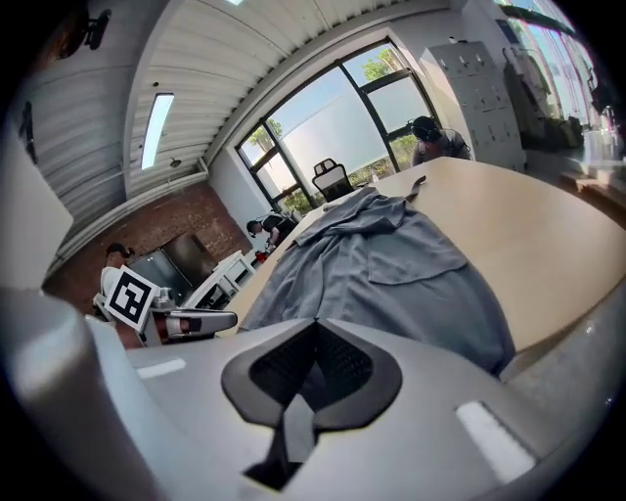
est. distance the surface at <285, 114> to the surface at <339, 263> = 119.0 in
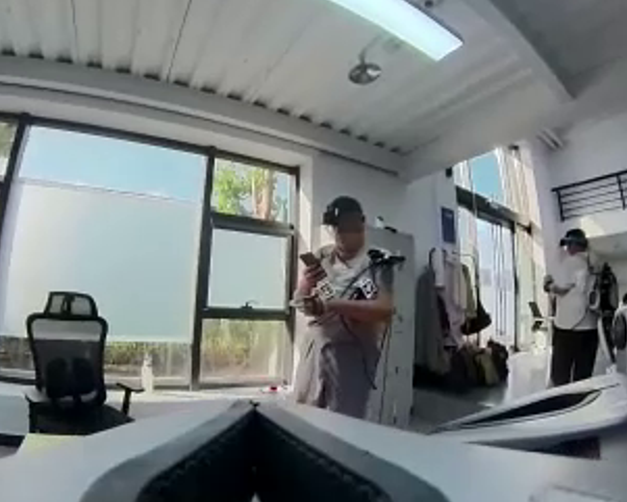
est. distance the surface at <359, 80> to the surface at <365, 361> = 60.1 in
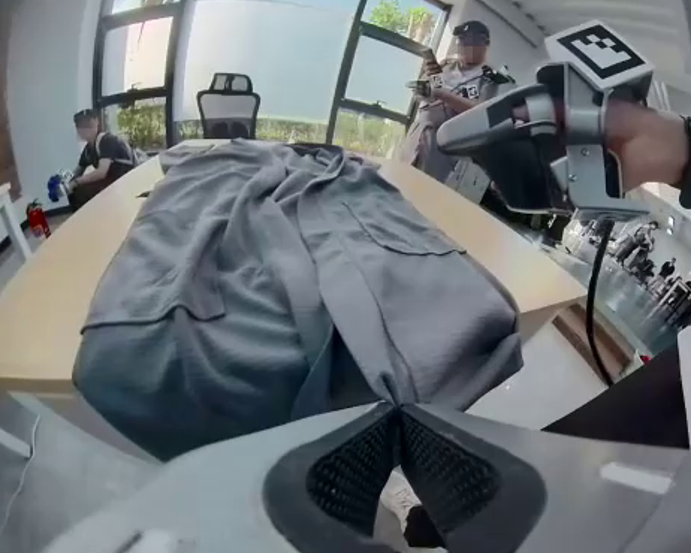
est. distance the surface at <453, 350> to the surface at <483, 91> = 59.4 in
